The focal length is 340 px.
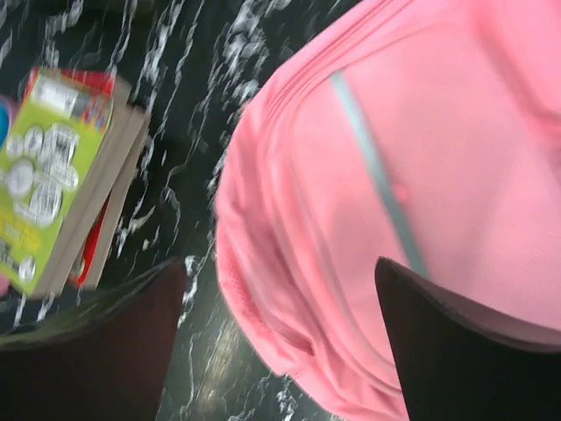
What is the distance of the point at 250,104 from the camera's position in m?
0.278

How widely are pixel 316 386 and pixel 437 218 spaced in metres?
0.145

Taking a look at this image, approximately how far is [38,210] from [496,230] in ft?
1.268

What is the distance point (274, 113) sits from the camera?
270mm

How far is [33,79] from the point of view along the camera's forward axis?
35.8cm

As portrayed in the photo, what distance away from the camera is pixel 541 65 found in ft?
0.706

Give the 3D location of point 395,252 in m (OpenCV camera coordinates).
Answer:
(0.074, 0.025, 0.226)

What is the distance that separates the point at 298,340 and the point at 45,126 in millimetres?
322

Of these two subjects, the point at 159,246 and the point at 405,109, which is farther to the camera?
the point at 159,246

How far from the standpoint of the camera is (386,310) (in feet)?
0.445

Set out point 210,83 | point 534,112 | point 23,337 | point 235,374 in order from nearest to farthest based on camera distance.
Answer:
point 23,337 < point 534,112 < point 235,374 < point 210,83

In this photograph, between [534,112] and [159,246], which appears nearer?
[534,112]

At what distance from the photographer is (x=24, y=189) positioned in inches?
13.24

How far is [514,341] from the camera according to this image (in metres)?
0.067

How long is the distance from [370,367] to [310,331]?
4.8cm

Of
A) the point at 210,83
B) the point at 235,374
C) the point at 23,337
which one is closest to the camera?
the point at 23,337

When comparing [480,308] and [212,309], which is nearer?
[480,308]

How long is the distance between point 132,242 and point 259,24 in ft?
0.888

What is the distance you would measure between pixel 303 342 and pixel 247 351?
0.310ft

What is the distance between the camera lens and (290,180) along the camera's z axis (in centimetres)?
26.2

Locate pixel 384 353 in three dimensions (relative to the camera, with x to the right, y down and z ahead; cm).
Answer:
(6.7, 9.3, 22.8)

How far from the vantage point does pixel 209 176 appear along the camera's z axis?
354mm

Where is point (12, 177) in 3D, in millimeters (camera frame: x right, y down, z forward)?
(-275, -37, 344)
